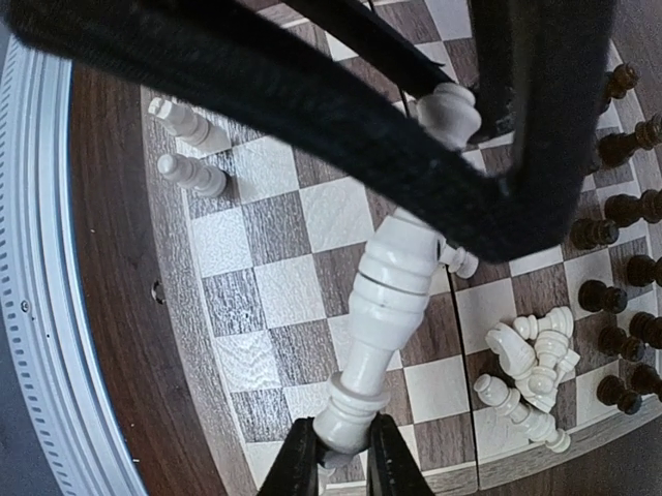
How far apart, point to point, are the surface at (x=55, y=169) and the surface at (x=229, y=301)? Give it in mm. Answer in a sentence.
The estimated distance from the surface at (x=229, y=301) to the surface at (x=55, y=169) is 199 mm.

Am I right that the surface at (x=547, y=390) is closer to the camera than the surface at (x=229, y=301), or not?
yes

Range to the surface at (x=468, y=413)? Give it in mm. Answer in a sentence.
The surface at (x=468, y=413) has a depth from the camera of 149 mm.

Does the surface at (x=594, y=368) appear deeper in the image than the surface at (x=481, y=19)?
yes

How far from the camera would you say the surface at (x=261, y=286) is? Give it in mm. Answer in a sentence.
The surface at (x=261, y=286) is at a depth of 164 mm.

